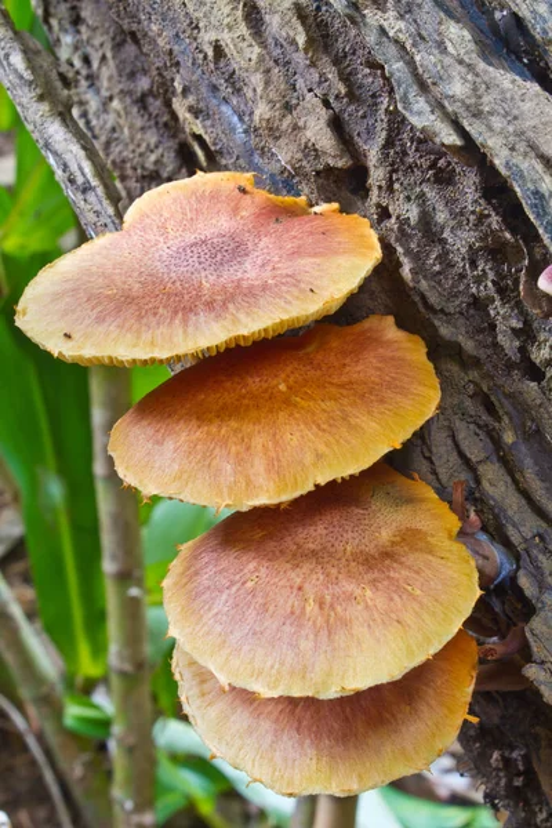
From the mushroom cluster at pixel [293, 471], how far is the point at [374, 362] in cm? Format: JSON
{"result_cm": 3.4}
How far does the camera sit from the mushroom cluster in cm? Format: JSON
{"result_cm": 21.9}
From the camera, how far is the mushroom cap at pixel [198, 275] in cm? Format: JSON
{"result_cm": 23.3}
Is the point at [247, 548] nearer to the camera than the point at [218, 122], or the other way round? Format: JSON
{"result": "point at [247, 548]"}
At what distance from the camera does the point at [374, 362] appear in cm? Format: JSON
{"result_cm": 23.7}
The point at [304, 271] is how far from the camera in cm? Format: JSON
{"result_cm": 22.8}
